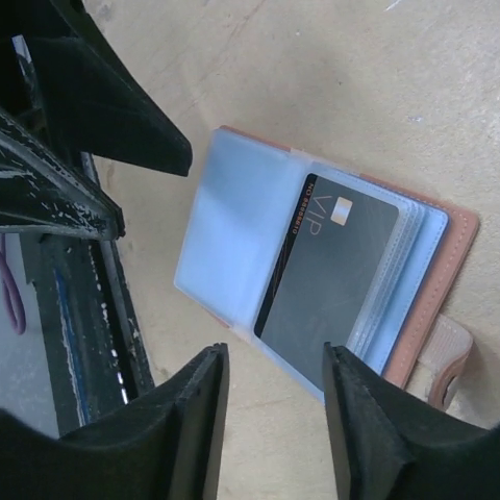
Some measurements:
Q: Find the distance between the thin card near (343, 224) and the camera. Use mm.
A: 195 mm.
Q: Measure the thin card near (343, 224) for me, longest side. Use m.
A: 0.084 m.
